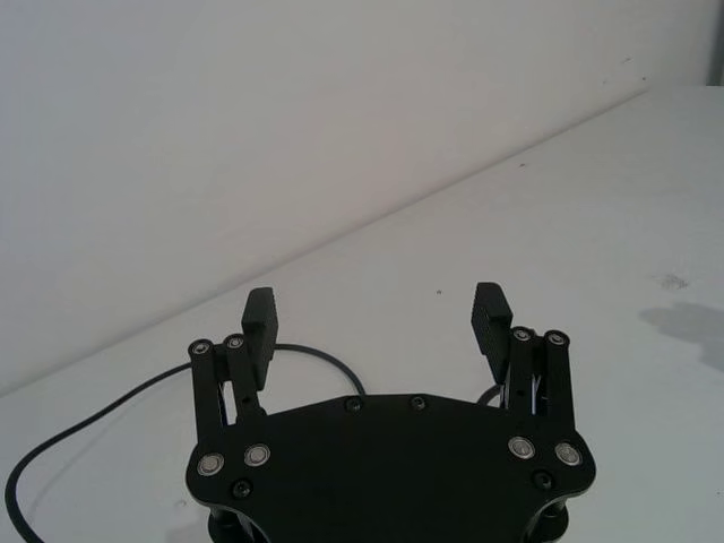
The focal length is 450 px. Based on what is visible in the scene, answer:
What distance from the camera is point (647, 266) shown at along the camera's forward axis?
453 millimetres

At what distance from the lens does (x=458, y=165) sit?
69.1 cm

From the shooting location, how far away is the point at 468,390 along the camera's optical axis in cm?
38.9

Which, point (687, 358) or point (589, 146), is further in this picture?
point (589, 146)

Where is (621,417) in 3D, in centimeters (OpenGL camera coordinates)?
(19.7, -10.9, -33.2)

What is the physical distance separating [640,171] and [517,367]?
1.894 feet

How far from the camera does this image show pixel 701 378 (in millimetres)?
341

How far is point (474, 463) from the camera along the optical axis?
0.111 metres

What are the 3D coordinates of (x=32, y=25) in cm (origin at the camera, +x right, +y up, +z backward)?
(-27.4, 20.7, -36.8)

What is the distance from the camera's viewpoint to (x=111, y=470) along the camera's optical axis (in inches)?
15.55

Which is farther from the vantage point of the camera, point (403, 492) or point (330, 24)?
point (330, 24)

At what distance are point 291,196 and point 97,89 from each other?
0.232 m

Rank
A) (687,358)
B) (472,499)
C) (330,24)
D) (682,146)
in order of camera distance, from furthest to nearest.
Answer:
(682,146) → (330,24) → (687,358) → (472,499)

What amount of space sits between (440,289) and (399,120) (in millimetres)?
245

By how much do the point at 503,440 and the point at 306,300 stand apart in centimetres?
44.5

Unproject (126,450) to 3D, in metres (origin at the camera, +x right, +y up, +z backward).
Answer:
(-0.219, -0.166, -0.412)

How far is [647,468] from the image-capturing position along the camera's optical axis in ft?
0.983

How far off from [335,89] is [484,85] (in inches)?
9.78

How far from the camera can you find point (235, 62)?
464mm

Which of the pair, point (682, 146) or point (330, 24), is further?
point (682, 146)

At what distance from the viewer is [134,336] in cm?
53.9

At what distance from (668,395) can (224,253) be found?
47.2cm

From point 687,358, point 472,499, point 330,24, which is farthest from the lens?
point 330,24
